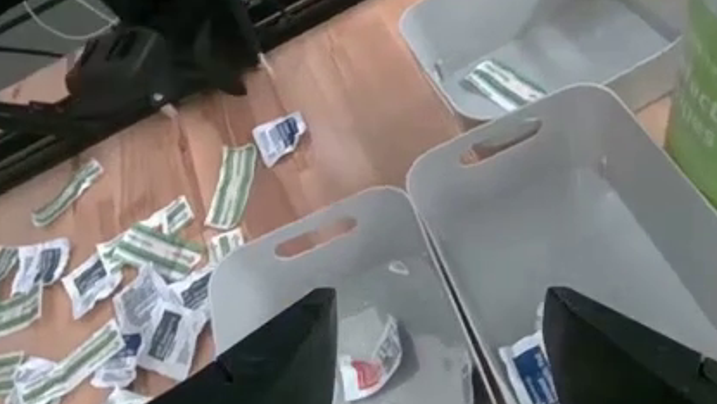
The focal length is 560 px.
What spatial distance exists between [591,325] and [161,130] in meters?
0.559

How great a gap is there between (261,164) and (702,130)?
14.07 inches

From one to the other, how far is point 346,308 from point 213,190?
0.610 ft

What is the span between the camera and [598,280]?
1.141 ft

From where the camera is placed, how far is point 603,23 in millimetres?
454

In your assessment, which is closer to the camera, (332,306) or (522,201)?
(332,306)

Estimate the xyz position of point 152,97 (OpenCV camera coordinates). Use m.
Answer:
(-0.202, -0.103, 0.570)

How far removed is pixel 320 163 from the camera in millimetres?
486

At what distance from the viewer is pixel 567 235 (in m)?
0.371

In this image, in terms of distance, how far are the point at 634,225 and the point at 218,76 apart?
16.11 inches

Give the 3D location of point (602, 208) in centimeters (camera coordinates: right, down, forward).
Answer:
(16.7, 0.4, 37.2)

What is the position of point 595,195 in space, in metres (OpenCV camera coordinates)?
(0.165, -0.004, 0.379)

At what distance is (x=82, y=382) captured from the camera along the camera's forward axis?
44.6 centimetres

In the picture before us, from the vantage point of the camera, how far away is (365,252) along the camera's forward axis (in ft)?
1.279

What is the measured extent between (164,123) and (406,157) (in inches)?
10.70

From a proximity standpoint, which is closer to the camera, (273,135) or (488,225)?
(488,225)

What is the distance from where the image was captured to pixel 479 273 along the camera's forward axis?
0.379m

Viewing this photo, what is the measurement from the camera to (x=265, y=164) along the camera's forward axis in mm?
507

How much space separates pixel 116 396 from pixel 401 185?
0.880 feet

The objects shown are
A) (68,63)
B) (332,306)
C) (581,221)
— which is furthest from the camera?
(68,63)

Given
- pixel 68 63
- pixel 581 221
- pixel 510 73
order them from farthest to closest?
pixel 68 63 → pixel 510 73 → pixel 581 221

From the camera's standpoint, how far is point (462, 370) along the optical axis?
34.8 centimetres
